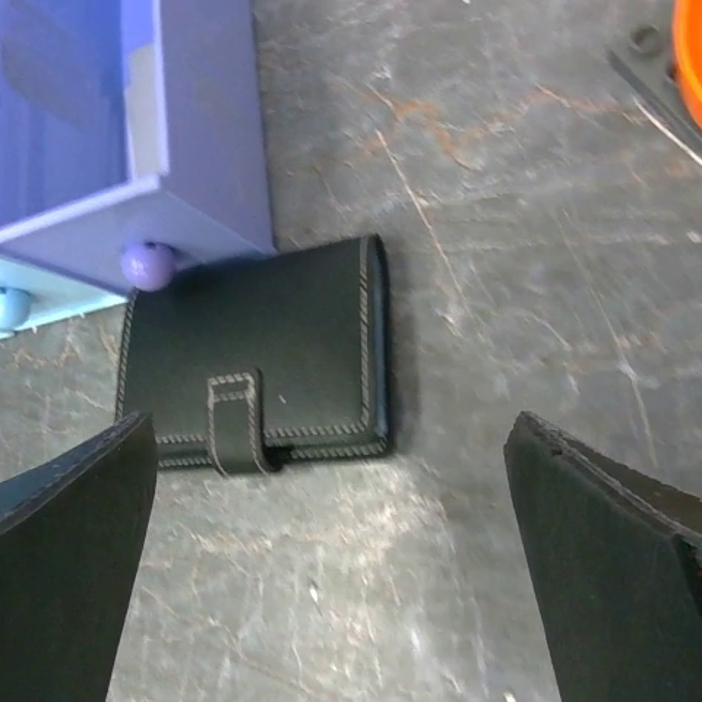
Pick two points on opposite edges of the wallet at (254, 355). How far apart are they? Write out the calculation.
Real span ≈ 7.7 cm
Edge pixels: (239, 262), (273, 471)
Span in the image = √((273 - 239)² + (471 - 262)²) = 212 px
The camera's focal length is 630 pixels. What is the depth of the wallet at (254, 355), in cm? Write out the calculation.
Distance = focal length · real span / span in the image = 630 · 7.7 / 212 = 22.9 cm
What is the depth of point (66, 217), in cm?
19.5
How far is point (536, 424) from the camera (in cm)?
13.2
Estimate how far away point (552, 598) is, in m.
0.118
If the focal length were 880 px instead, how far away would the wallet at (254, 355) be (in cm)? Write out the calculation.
Distance = focal length · real span / span in the image = 880 · 7.7 / 212 = 32.0 cm
